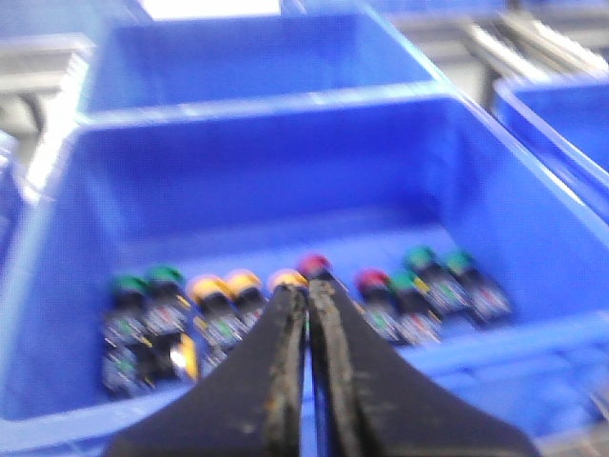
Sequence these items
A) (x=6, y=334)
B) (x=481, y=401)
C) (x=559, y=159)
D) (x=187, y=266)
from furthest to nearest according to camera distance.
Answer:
1. (x=187, y=266)
2. (x=559, y=159)
3. (x=481, y=401)
4. (x=6, y=334)

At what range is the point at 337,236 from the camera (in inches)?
22.82

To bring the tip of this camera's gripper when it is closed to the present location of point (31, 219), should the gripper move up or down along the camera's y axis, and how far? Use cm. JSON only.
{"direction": "up", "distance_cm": 2.5}

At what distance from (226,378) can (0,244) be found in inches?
15.59

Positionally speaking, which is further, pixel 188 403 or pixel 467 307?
pixel 467 307

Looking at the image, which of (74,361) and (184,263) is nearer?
(74,361)

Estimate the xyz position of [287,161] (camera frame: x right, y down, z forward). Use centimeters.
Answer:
(-2.0, -5.4, 53.3)

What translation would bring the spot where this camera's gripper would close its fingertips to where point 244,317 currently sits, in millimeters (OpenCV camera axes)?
(-58, 71, 333)

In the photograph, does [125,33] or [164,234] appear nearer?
[164,234]

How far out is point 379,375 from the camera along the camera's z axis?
0.235ft

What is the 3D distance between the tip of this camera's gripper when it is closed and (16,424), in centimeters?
20.4

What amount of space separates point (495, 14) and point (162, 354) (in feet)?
3.901

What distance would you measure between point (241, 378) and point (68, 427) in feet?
0.709

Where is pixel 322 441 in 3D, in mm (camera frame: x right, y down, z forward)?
(4, 50, 102)

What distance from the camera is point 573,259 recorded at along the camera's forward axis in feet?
1.247

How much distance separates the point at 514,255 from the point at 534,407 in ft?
0.511

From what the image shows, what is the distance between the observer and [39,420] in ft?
0.789

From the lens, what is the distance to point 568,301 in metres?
0.392

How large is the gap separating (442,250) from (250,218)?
23.5cm

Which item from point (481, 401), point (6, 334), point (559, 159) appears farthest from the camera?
point (559, 159)

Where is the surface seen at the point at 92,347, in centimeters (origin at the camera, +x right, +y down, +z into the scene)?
(-18.4, 12.0, 41.1)

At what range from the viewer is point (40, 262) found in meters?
0.335

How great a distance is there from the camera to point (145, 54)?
730 millimetres

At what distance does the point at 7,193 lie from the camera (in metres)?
0.420

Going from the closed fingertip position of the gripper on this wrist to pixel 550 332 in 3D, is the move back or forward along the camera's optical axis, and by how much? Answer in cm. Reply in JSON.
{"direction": "forward", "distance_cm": 17.4}

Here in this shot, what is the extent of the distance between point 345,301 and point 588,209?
346 mm

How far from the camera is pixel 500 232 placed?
1.557ft
